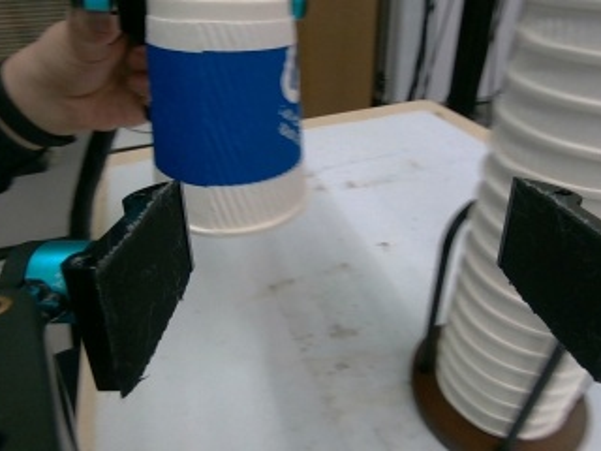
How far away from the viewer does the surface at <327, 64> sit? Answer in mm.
1963 mm.
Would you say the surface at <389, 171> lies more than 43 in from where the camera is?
Nope.
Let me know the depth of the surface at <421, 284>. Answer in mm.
349 mm.
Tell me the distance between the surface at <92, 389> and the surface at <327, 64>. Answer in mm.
1923 mm.
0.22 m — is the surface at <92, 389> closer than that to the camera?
Nope.
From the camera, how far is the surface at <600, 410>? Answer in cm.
24.8 cm.
